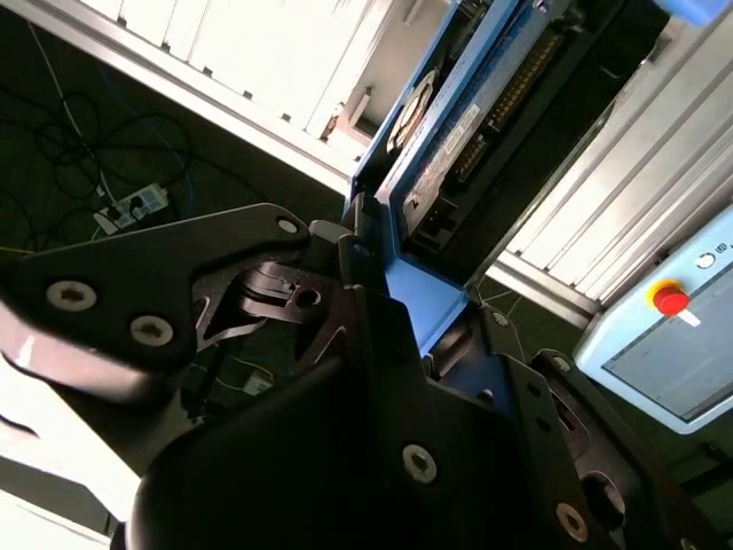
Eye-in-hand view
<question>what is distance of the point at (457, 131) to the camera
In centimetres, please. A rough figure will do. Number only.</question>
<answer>13</answer>
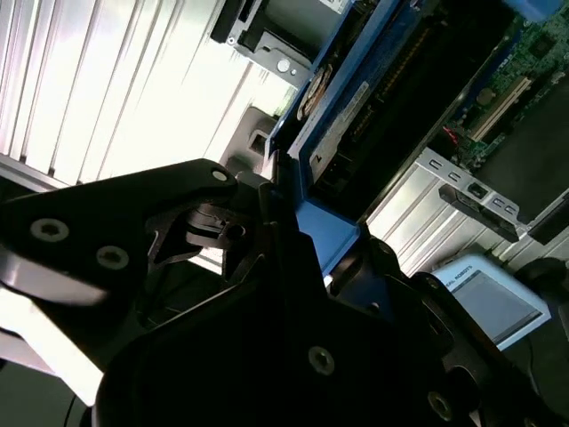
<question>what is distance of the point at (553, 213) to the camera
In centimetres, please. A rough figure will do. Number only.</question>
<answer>33</answer>
